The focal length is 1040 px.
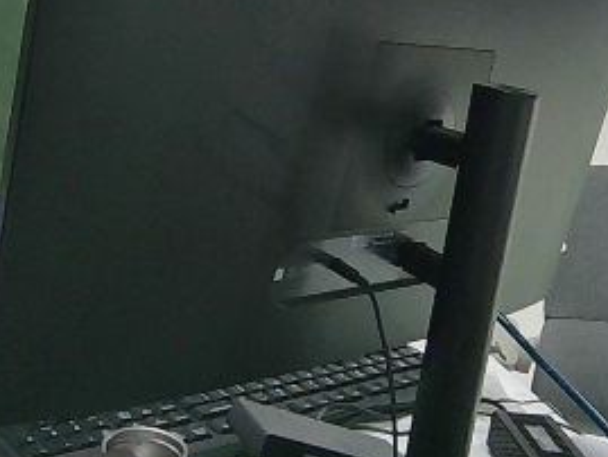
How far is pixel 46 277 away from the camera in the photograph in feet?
1.72

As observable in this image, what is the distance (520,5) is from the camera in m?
0.69

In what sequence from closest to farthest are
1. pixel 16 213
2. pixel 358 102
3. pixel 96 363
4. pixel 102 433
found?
1. pixel 16 213
2. pixel 96 363
3. pixel 358 102
4. pixel 102 433

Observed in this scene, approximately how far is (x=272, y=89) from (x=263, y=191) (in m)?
0.06

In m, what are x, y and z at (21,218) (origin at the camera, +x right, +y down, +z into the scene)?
(-0.134, -0.005, 0.503)

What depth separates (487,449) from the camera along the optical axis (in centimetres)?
89.1

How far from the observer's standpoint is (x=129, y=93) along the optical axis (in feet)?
1.67

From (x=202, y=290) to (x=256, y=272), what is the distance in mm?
38

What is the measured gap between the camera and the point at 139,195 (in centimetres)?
53.8

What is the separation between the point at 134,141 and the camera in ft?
1.71

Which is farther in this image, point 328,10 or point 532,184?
point 532,184

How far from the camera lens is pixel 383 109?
2.061 ft

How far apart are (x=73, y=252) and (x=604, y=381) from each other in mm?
1235

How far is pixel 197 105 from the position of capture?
21.13 inches

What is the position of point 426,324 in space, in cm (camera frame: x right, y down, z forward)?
(8.8, 6.9, 75.3)

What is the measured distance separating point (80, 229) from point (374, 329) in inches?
10.05

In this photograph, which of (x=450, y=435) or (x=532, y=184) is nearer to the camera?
(x=450, y=435)

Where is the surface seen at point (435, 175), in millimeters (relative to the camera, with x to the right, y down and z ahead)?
(87, -35, 686)

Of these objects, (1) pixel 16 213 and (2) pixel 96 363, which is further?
(2) pixel 96 363

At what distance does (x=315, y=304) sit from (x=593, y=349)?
3.449ft

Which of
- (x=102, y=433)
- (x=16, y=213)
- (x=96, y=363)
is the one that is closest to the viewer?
(x=16, y=213)

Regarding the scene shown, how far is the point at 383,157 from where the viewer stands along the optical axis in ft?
2.12

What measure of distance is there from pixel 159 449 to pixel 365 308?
0.17m
